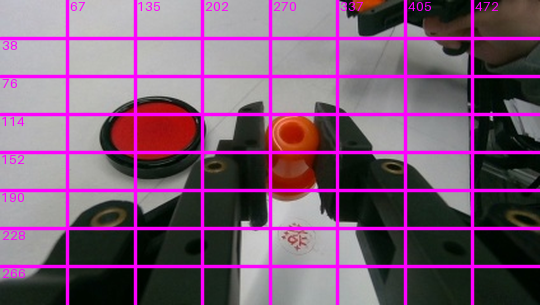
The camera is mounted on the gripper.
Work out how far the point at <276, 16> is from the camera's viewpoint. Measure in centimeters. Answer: roughly 36.2 centimetres
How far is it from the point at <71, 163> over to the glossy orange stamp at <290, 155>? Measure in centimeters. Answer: roughly 15.9 centimetres
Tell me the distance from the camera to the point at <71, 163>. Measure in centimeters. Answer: roughly 17.6 centimetres
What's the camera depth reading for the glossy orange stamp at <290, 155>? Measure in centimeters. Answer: roughly 9.2 centimetres
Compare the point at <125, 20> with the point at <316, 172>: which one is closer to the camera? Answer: the point at <316, 172>
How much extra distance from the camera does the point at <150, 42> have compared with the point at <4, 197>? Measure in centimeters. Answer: roughly 12.3 centimetres
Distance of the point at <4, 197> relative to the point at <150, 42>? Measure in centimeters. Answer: roughly 18.7 centimetres
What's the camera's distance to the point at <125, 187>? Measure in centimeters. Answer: roughly 17.2 centimetres
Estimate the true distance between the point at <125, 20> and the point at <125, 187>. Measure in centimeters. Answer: roughly 22.0 centimetres
